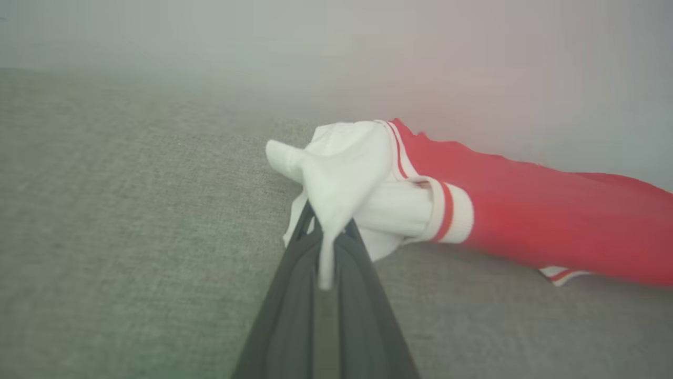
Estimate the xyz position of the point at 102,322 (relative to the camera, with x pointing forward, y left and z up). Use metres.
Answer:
(0.090, 0.085, -0.052)

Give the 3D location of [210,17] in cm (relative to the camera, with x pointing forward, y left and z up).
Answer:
(29.8, 14.6, 19.4)

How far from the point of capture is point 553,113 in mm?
348

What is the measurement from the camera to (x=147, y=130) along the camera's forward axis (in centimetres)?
15.7

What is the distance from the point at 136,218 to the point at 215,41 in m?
0.281

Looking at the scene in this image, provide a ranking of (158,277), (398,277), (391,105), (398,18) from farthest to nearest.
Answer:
(391,105) → (398,18) → (398,277) → (158,277)

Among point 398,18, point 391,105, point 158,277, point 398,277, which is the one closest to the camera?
point 158,277

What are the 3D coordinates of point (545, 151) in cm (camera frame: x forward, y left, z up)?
(39.9, -33.7, 4.7)

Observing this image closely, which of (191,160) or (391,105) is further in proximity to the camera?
(391,105)

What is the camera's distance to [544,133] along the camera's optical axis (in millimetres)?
377

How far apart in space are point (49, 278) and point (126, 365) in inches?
1.90

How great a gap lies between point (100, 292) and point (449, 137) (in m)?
0.421

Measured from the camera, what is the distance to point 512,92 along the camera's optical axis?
1.088 feet

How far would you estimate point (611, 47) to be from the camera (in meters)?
0.272

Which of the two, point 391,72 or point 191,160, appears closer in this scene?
point 191,160

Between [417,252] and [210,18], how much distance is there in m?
0.341

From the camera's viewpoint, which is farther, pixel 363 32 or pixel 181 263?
pixel 363 32

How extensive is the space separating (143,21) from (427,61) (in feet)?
1.109

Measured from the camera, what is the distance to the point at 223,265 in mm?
114

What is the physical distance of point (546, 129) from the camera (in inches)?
14.61

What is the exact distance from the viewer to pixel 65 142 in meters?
0.137

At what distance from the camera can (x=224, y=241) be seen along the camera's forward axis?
0.398 ft

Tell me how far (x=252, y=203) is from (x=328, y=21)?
0.249 meters
